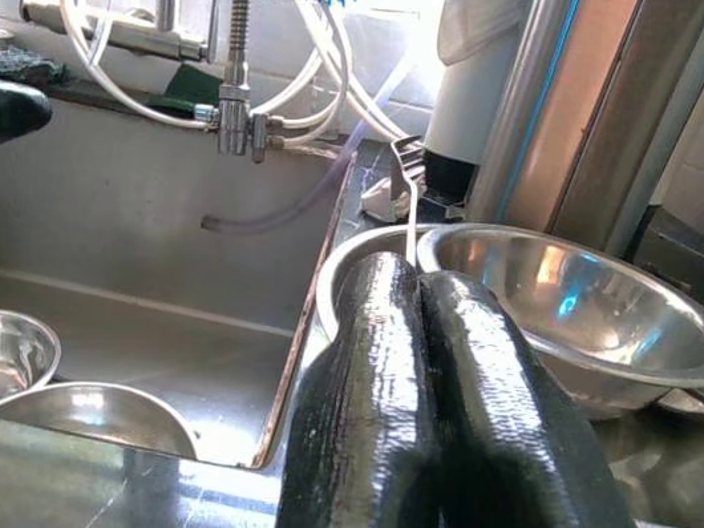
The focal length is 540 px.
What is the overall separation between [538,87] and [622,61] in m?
0.045

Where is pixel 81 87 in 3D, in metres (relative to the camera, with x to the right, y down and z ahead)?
(-0.281, -0.184, 0.547)

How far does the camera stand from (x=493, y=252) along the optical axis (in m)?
0.250

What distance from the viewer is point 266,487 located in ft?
0.485

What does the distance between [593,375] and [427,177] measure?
1.052 ft

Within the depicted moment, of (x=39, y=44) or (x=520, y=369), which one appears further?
(x=39, y=44)

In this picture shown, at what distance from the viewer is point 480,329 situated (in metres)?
0.069

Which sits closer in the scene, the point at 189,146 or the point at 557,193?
the point at 557,193

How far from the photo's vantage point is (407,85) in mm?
547

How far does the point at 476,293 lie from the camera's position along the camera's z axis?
0.080m

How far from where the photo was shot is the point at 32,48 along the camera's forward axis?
1.820ft

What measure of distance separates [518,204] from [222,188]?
32.5cm

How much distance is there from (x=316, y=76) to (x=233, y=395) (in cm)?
33.3

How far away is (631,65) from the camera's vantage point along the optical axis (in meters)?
0.295

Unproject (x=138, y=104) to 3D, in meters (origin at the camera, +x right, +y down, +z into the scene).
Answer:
(-0.206, -0.155, 0.511)

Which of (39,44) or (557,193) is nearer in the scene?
(557,193)

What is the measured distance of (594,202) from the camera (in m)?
0.342
